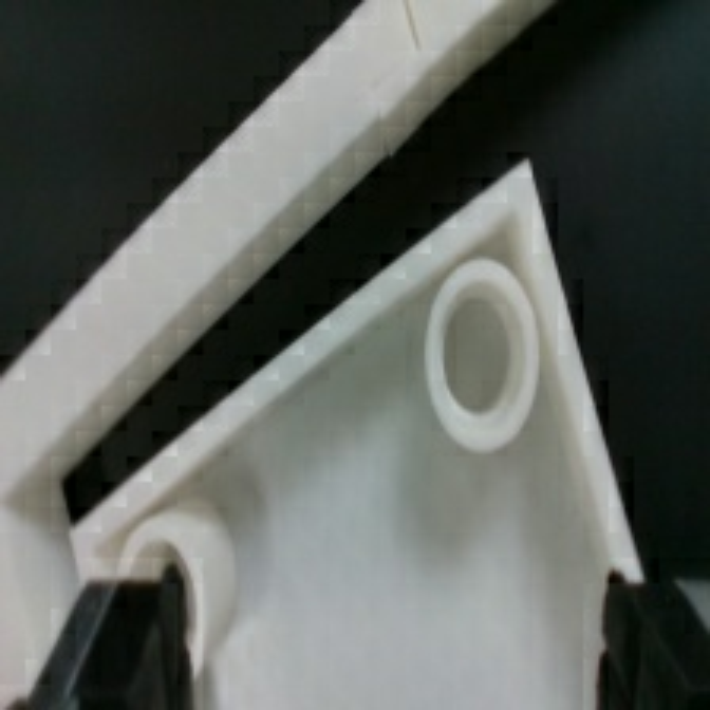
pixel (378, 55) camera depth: 156 mm.
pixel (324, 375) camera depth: 187 mm.
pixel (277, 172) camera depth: 161 mm.
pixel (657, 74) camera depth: 172 mm.
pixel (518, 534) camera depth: 176 mm.
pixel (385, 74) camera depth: 156 mm.
